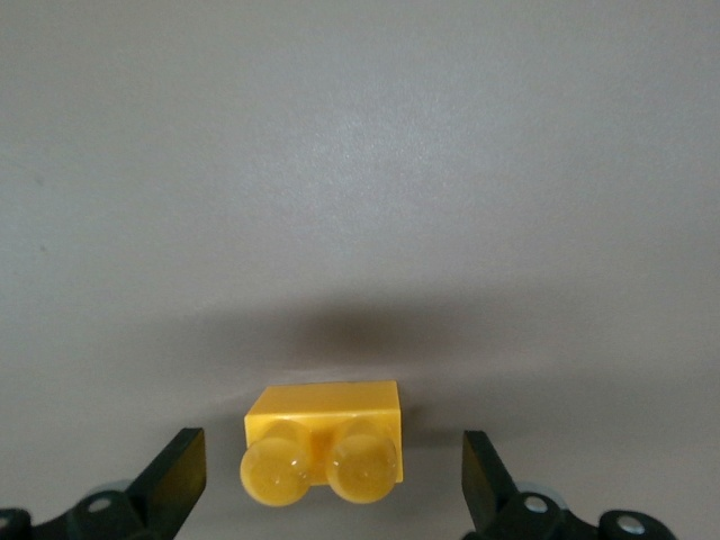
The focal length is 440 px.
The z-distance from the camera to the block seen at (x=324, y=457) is sixteen centimetres.
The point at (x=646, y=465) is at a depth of twenty-one centimetres.
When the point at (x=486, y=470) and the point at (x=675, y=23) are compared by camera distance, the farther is the point at (x=675, y=23).
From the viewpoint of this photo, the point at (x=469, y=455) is fourteen centimetres away.
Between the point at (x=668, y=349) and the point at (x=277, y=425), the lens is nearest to the point at (x=277, y=425).
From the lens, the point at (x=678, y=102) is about nineteen centimetres away.
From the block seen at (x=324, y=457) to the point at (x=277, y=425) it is two centimetres.
